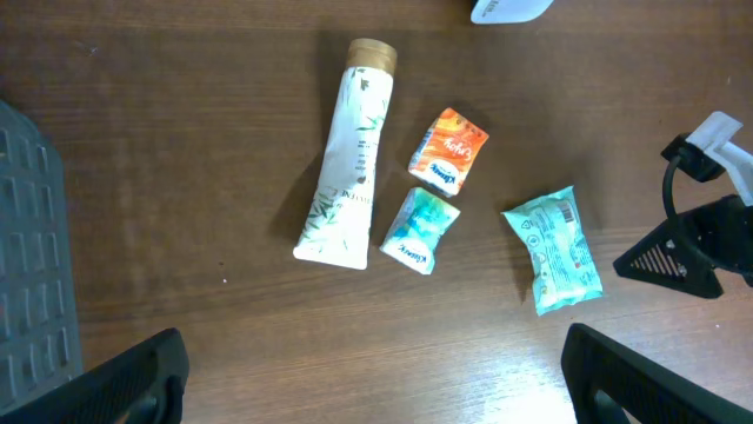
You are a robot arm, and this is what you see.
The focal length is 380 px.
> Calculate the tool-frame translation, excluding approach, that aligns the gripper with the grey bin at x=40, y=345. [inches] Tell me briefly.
The gripper should go 9.2 in left and 5.0 in down.
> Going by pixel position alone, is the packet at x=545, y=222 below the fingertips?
No.
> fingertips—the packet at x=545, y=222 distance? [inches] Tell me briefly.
The gap is 13.8 in.
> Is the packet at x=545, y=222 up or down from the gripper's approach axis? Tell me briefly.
Go down.
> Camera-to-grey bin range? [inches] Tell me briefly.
Its depth is about 10.4 in.
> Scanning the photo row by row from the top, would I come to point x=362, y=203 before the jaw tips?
Yes.
